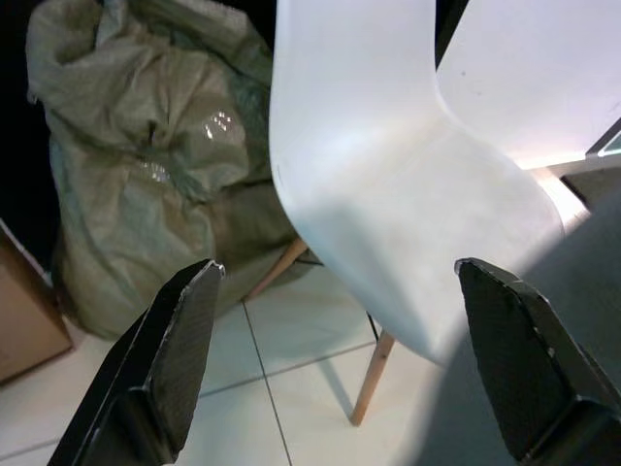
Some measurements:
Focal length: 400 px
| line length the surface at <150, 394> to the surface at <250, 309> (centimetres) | 92.3 |
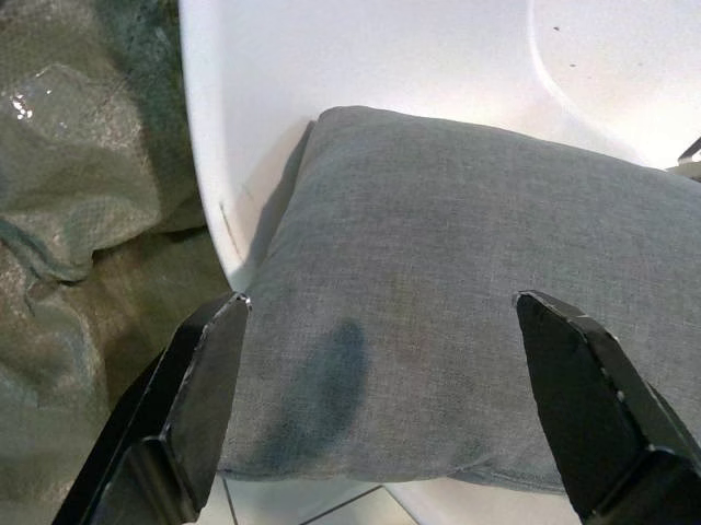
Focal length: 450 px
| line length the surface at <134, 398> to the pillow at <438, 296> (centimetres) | 13.0 |
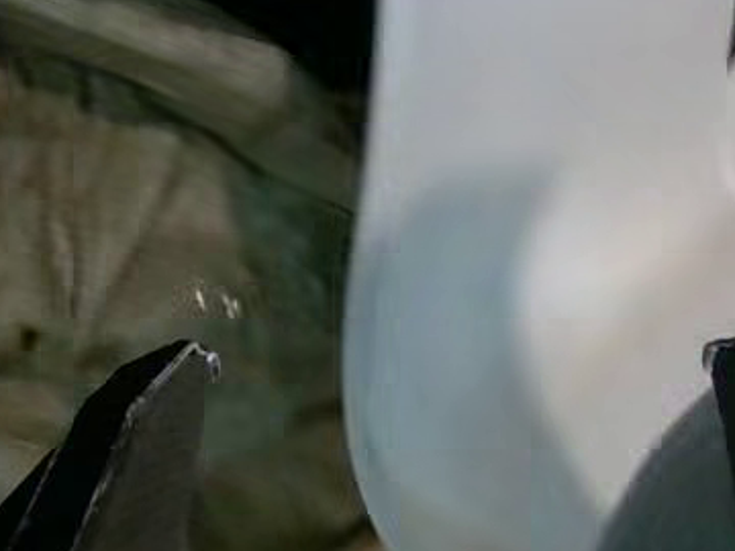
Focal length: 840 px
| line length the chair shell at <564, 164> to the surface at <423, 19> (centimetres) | 19.7 |
